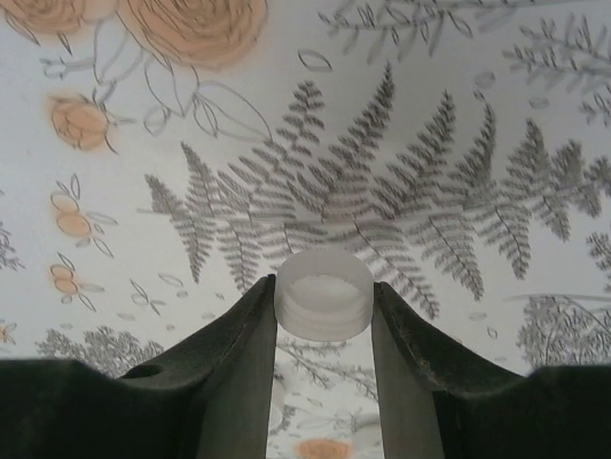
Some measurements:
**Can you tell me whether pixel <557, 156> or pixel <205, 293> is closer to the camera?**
pixel <557, 156>

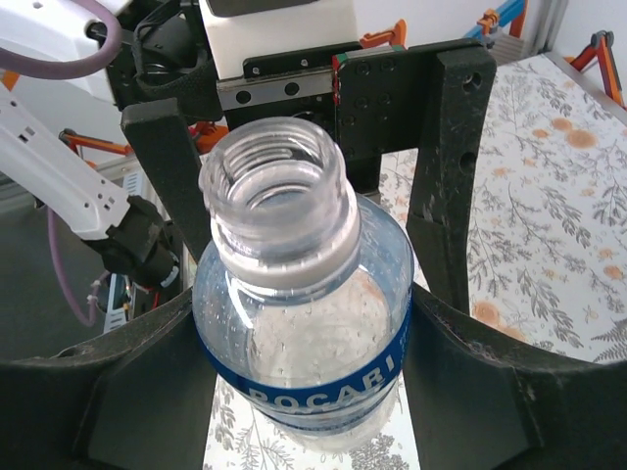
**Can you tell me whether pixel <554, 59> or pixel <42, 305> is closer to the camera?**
pixel <42, 305>

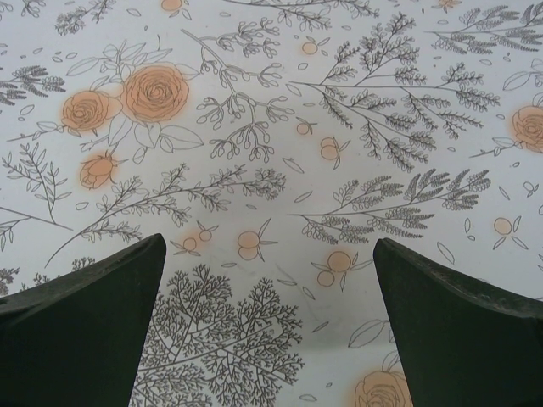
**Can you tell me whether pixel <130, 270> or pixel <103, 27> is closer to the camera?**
pixel <130, 270>

